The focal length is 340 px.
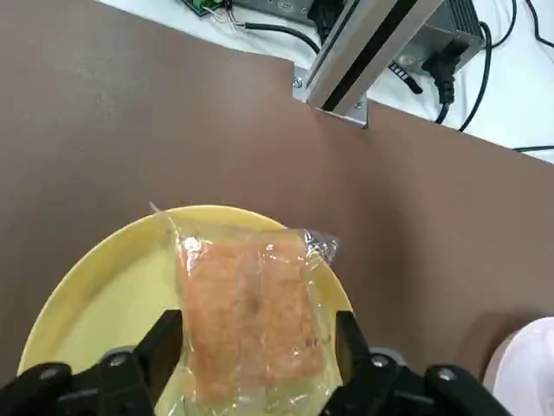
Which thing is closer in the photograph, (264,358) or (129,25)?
(264,358)

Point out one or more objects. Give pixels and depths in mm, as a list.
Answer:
- bread pack (251, 295): 173 mm
- aluminium frame post (363, 51): 231 mm
- yellow plate (95, 295): 188 mm

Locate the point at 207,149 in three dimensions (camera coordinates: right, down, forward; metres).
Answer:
(-0.053, -0.047, 0.251)

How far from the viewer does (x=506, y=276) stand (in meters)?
0.301

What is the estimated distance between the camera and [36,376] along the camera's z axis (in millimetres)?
94

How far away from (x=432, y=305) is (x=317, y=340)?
0.448 feet

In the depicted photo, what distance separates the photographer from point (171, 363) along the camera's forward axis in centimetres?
13.2

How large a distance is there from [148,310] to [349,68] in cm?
21.4

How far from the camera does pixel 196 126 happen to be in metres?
0.255

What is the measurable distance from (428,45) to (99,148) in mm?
316

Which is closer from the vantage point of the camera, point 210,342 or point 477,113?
point 210,342

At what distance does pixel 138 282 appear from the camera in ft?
0.654

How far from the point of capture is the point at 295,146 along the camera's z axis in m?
0.277

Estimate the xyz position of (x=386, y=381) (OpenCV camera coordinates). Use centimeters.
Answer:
(3.0, 4.6, 9.2)

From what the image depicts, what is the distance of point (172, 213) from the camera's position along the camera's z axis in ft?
0.677

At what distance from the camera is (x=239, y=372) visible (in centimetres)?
16.2

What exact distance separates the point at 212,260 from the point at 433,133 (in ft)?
0.880

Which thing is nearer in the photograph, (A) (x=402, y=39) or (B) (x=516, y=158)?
(A) (x=402, y=39)
